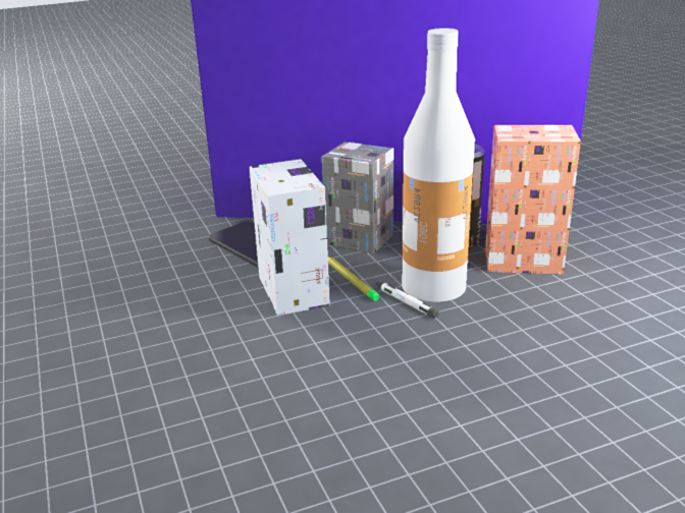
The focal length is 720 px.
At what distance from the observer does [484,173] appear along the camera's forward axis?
100.3 cm

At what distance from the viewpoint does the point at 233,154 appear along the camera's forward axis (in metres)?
1.036

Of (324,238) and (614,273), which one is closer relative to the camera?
(324,238)

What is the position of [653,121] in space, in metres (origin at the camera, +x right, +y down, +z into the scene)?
(0.603, -0.262, 1.432)

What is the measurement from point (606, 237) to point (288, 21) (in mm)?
512

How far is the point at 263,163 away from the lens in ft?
3.400

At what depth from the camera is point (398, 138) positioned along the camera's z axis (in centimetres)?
99.5

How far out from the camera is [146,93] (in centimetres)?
179.5

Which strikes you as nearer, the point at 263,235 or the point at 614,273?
the point at 263,235

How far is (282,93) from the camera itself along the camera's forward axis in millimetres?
985

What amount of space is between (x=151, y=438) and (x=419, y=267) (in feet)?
1.176

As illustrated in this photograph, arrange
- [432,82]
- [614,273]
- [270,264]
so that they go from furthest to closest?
[614,273] > [270,264] > [432,82]

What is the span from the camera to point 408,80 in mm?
957

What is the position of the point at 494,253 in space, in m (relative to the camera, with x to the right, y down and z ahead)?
(0.187, -0.003, 0.896)

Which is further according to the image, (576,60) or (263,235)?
(576,60)

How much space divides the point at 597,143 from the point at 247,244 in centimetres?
71.5

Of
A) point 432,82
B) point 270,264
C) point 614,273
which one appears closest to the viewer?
point 432,82

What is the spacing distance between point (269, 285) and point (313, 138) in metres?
0.263

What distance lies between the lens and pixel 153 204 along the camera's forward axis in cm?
114.1

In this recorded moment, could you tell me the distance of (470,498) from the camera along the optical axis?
578 mm

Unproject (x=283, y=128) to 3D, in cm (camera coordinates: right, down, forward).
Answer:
(-8.3, -18.1, 100.9)

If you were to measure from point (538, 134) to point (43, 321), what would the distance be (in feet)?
2.035

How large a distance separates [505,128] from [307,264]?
29.0 centimetres
